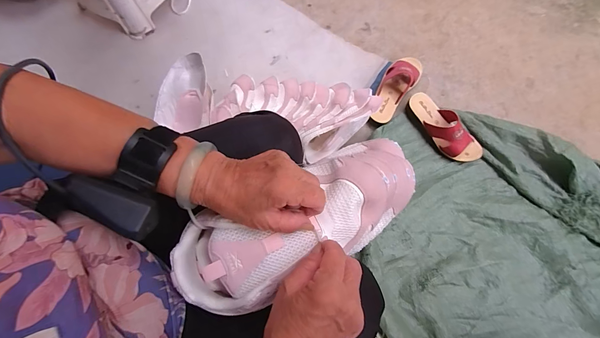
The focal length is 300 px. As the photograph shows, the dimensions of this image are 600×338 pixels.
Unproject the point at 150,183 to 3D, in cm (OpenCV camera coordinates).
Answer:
(-13.2, 1.3, 26.5)

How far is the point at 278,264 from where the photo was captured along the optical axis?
0.961ft

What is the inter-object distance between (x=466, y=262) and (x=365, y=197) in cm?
54.2

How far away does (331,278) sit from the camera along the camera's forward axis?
9.39 inches

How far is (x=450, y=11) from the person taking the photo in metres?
0.91

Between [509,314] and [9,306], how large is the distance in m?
0.87

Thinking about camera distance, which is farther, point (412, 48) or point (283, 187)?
point (412, 48)

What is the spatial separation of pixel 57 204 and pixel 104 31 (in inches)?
33.30

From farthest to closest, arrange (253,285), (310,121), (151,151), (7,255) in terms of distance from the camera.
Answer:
(310,121), (253,285), (151,151), (7,255)

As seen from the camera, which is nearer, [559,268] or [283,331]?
[283,331]

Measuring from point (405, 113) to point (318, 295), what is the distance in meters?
0.69

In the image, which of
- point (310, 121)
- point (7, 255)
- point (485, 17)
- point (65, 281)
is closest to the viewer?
point (7, 255)

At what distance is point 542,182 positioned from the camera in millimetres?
755

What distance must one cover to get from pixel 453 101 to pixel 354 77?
0.28 metres

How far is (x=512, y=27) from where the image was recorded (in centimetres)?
87.8

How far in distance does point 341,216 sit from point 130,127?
0.22 meters

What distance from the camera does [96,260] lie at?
0.938 ft

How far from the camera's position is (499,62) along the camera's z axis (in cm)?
85.8

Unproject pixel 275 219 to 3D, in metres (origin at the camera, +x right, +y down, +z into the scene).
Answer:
(-0.023, 0.047, 0.279)

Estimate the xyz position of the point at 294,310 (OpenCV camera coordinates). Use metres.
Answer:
(-0.004, 0.112, 0.236)

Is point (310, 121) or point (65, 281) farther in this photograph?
point (310, 121)

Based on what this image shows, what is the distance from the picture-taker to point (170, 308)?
327mm

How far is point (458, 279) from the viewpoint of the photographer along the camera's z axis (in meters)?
0.71
